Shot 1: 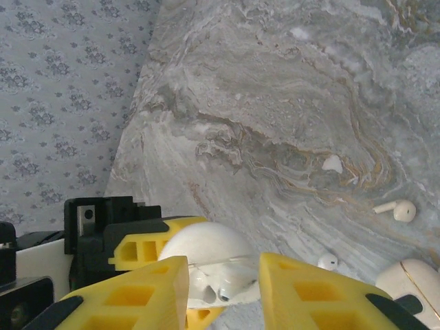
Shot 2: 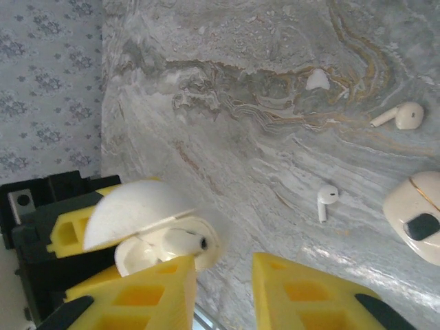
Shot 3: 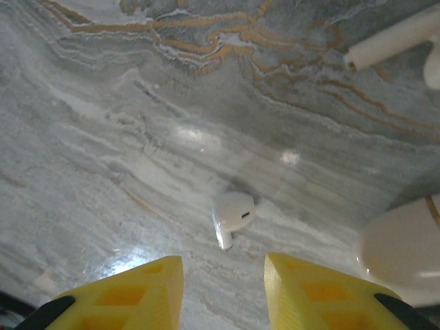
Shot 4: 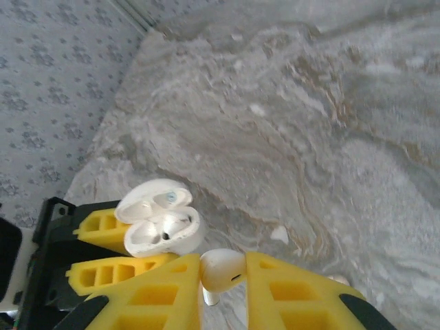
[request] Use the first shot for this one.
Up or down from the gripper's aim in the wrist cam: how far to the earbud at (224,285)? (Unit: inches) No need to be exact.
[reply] 1 in down
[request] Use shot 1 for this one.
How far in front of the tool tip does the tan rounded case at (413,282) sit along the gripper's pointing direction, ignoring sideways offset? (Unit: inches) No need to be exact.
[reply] 3 in
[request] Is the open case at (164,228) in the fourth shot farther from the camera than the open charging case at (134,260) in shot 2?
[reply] yes
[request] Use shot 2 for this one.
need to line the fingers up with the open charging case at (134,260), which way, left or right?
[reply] left
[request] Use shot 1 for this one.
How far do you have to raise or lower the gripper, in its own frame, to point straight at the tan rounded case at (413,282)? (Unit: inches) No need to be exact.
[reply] 3 in down
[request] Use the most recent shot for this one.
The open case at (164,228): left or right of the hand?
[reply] left
